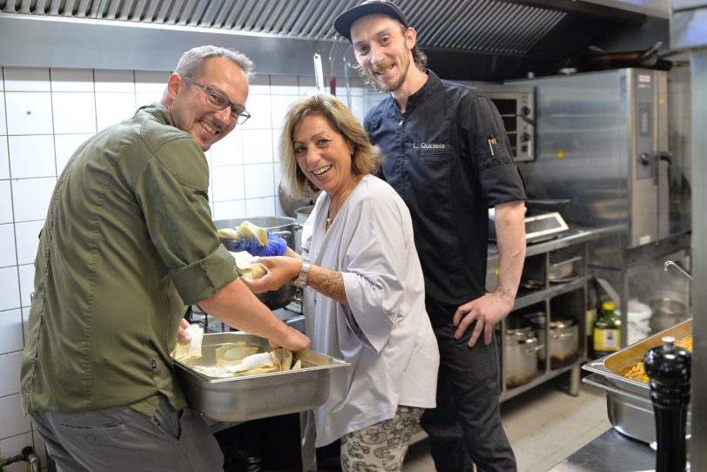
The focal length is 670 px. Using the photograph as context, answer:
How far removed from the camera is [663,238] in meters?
4.21

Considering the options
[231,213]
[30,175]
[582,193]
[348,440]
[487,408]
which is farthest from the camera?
[582,193]

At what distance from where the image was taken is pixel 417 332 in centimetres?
182

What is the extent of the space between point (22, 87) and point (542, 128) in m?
3.07

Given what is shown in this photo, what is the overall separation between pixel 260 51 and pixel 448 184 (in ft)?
4.33

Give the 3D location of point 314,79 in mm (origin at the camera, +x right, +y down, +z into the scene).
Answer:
(-192, -775, 3297)

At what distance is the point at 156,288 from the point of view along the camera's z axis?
1.43m

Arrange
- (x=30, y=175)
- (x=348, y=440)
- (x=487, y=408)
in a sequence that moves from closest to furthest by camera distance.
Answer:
(x=348, y=440) → (x=487, y=408) → (x=30, y=175)

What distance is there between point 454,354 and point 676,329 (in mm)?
645

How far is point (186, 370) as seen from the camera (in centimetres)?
146

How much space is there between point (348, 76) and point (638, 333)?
94.4 inches

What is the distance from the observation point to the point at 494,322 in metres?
2.08

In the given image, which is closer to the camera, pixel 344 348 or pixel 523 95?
pixel 344 348

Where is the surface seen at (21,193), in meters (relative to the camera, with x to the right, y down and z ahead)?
(-1.23, -0.16, 2.47)

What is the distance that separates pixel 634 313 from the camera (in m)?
4.09

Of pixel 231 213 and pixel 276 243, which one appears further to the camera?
pixel 231 213

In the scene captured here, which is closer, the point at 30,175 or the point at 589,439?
the point at 30,175

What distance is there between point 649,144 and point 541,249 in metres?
1.18

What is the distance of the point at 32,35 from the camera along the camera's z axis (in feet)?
7.69

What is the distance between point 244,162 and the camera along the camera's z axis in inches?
121

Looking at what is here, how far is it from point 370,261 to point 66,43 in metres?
1.53

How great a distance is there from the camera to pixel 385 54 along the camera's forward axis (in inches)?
82.4

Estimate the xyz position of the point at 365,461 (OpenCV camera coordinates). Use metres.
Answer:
(0.03, 0.59, 1.73)
